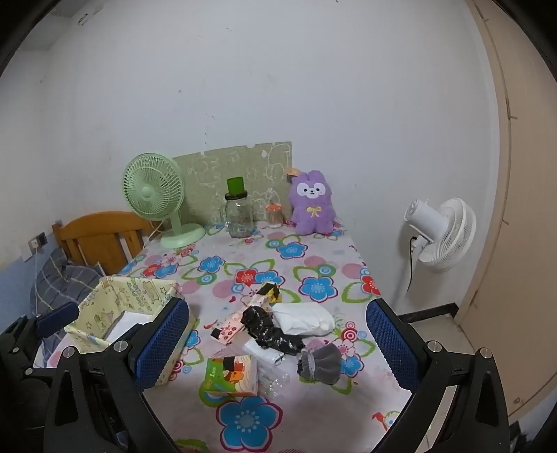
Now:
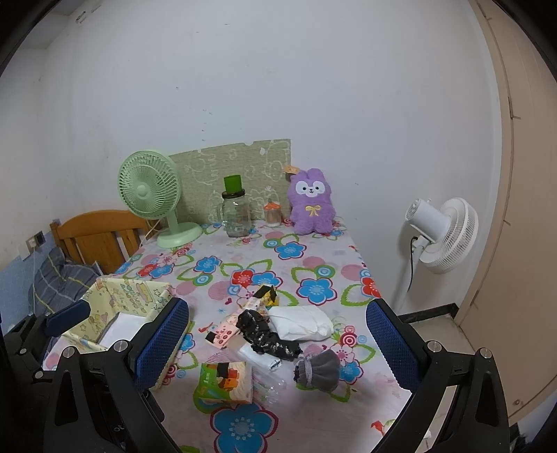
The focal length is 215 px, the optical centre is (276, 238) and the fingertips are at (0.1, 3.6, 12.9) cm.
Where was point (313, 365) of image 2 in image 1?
[315, 358]
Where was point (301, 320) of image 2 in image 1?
[303, 316]
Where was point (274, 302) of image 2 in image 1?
[277, 299]
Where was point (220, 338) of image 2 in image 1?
[225, 334]
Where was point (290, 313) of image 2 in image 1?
[293, 309]
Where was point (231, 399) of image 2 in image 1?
[237, 392]
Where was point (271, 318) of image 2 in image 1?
[274, 314]
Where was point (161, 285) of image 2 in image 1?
[168, 283]
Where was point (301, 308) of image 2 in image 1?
[303, 305]
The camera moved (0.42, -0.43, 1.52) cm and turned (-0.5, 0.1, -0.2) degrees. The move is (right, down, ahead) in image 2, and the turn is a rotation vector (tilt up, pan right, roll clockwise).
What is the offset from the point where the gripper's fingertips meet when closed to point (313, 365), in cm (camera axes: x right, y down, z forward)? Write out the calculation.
Match in image 1: (315, 358)
Lens distortion: too large to triangulate
Estimated depth ≈ 22.9 cm
Right of the camera ≈ 4.5 cm
Down from the camera ≈ 15.7 cm
From the fingertips = (right, down, depth) − fingertips = (4.5, 15.7, 22.9) − (0.1, 3.6, 12.9) = (4.4, 12.1, 10.0) cm
Would closing now pinch that exact spot? no
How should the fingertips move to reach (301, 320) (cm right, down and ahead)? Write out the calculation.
Match in image 1: (303, 316)
Lens distortion: small
With the camera's turn undone = (303, 316) rotated by (0.5, -0.1, 0.2) degrees = (302, 314)
Parallax in y = 314 − 320 = -6 px, too small to triangulate
Estimated depth ≈ 30.0 cm
Right of the camera ≈ 3.7 cm
Down from the camera ≈ 12.1 cm
From the fingertips = (right, down, depth) − fingertips = (3.7, 12.1, 30.0) − (0.1, 3.6, 12.9) = (3.6, 8.5, 17.1) cm
Would closing now pinch that exact spot? no
